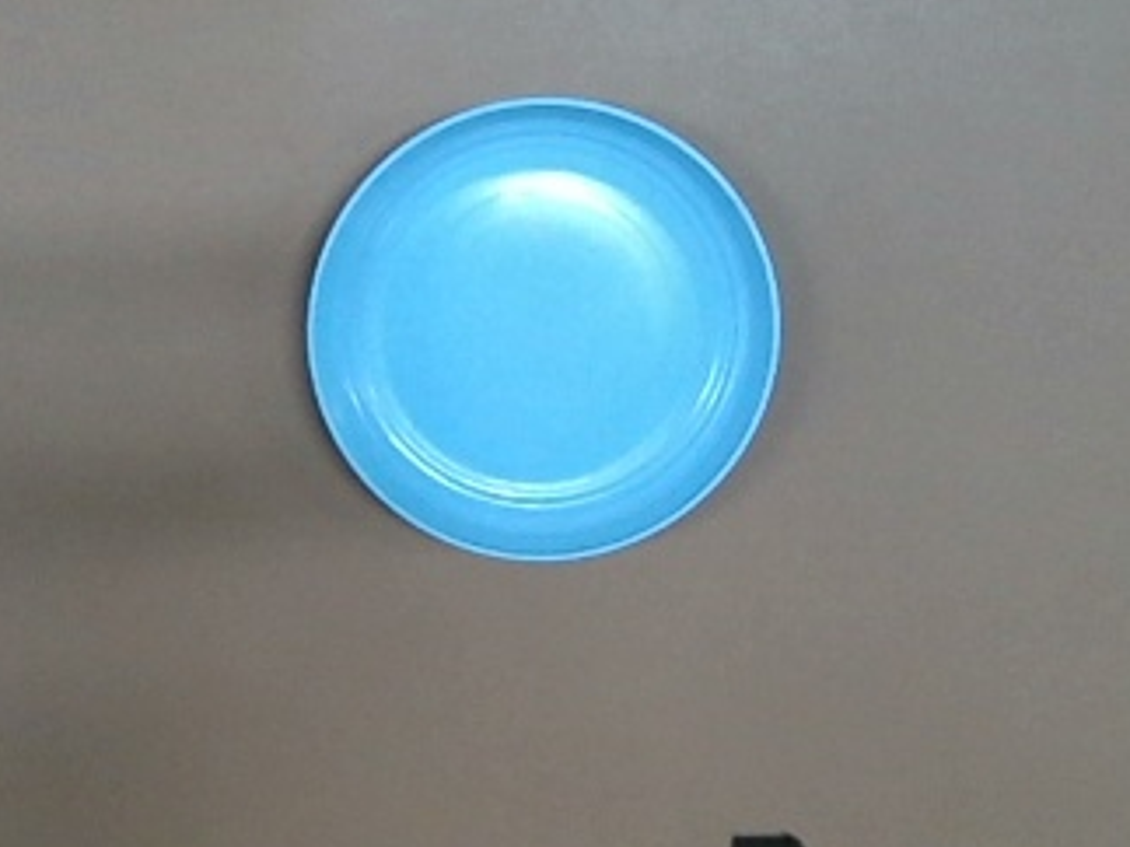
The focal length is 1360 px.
Does the sky blue plate fit in 0.4 metres of space side to side? Write 1 for yes and 0 for no. -> 1
Please report the distance between the lens and the sky blue plate. -> From the lens, the sky blue plate is about 0.586 metres away.
